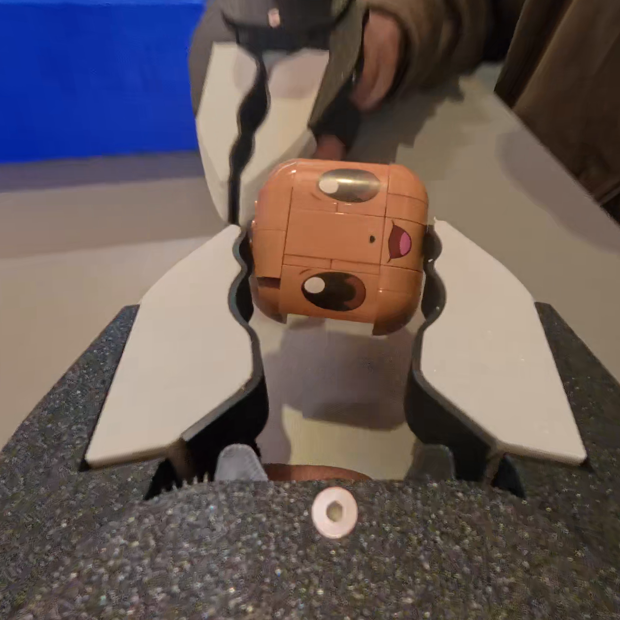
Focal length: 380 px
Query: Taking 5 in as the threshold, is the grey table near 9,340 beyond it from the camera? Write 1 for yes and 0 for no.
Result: 1
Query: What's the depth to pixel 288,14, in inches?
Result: The camera is 6.7 in from pixel 288,14.
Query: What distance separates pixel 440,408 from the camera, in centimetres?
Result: Pixel 440,408 sits about 6.9 cm away.
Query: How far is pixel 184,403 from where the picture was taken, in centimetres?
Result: Approximately 7.3 cm.
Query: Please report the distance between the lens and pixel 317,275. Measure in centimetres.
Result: Estimated at 12.4 cm.
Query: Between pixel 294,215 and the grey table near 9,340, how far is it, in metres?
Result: I'd say 0.161 m.
